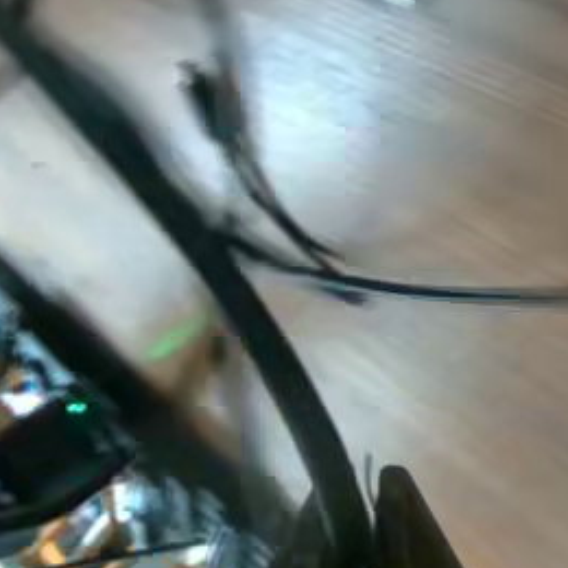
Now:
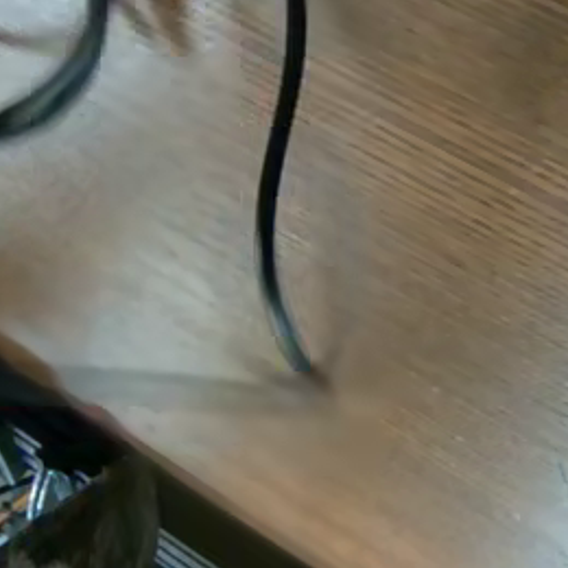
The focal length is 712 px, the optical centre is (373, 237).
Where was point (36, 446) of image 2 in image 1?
[217, 507]
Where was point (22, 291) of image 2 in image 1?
[231, 373]
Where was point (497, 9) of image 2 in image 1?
out of view
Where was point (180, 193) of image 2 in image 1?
[371, 302]
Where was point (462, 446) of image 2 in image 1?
[565, 514]
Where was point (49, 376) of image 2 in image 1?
[234, 449]
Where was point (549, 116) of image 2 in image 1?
out of view
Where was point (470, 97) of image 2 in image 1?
out of view
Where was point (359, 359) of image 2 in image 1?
[489, 435]
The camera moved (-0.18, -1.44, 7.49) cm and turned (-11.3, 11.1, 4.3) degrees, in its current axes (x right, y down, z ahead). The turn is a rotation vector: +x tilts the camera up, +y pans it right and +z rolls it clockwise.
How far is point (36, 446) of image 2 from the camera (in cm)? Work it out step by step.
Match in image 1: (217, 507)
Lens distortion: small
With the camera's turn undone = (217, 507) rotated by (11.3, -11.1, -4.3) degrees = (93, 382)
Parallax in y = 382 − 446 = -64 px
Pixels from centre = 382 − 237 = 145 px
Depth = (focal length × move down − pixels from centre × move ahead) / parallax = (712 × (-1.44) − 145 × 7.49) / (-64) = (-1025.28 − 1086.05) / (-64) = -2111.33 / (-64) = 33.0 cm
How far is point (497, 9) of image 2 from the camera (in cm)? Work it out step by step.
Match in image 1: out of view, so can't triangulate
Depth ≈ 10.8 cm
